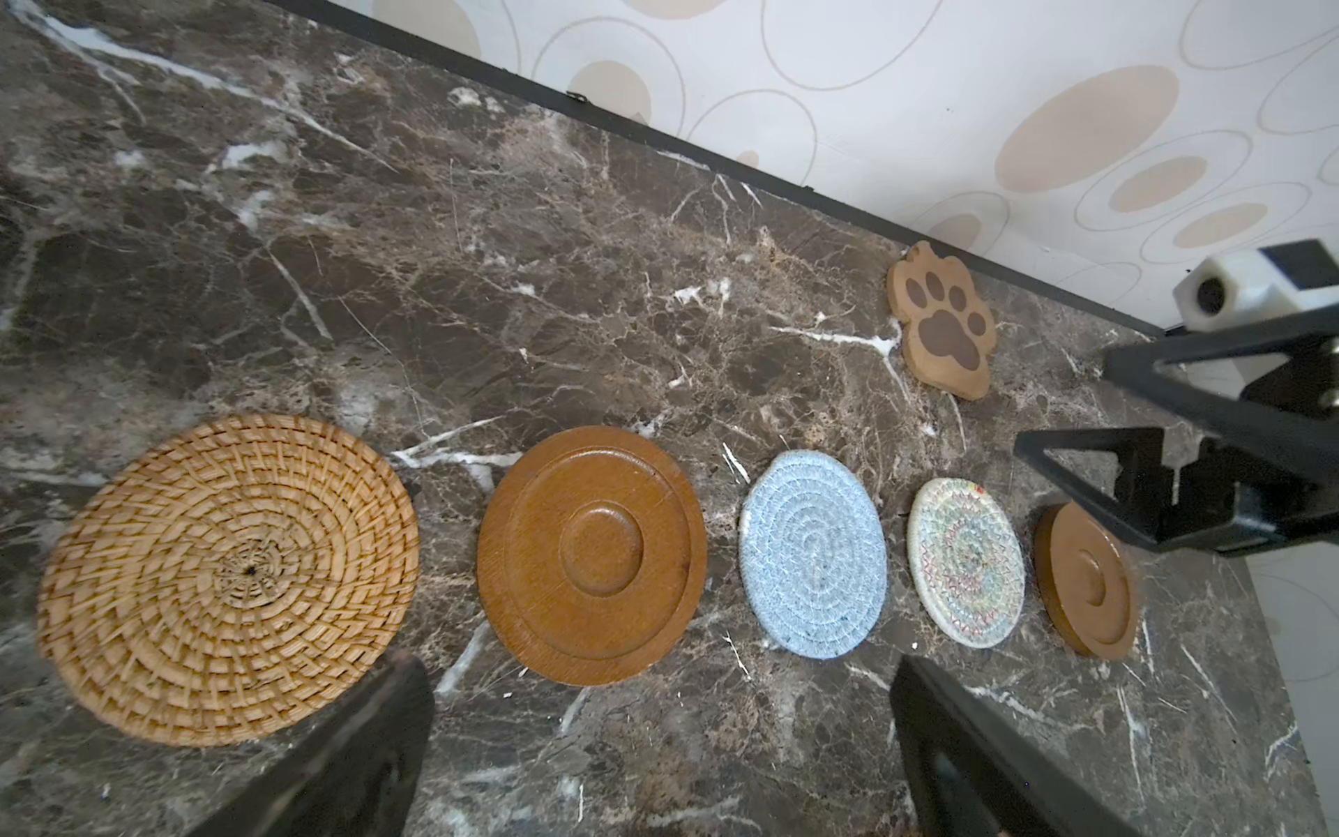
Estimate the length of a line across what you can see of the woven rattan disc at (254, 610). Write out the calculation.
Real size ≈ 10.5 cm
Opposite edges: (140, 458), (324, 704)
Apparent size = √((324 - 140)² + (704 - 458)²) = 307 px
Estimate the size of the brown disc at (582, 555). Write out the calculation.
Real size ≈ 10.8 cm
Opposite edges: (478, 555), (706, 555)
Apparent size = 706 - 478 = 228 px
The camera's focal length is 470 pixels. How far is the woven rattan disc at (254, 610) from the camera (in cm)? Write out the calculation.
Depth = focal length × real size / apparent size = 470 × 10.5 / 307 = 16.1 cm
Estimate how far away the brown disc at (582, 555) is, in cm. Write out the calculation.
Depth = focal length × real size / apparent size = 470 × 10.8 / 228 = 22.3 cm
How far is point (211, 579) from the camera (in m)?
0.166
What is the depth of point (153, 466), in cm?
16.7
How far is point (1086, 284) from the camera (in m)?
0.520
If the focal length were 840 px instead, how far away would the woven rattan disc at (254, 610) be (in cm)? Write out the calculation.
Depth = focal length × real size / apparent size = 840 × 10.5 / 307 = 28.7 cm
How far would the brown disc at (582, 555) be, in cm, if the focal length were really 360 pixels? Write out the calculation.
Depth = focal length × real size / apparent size = 360 × 10.8 / 228 = 17.1 cm
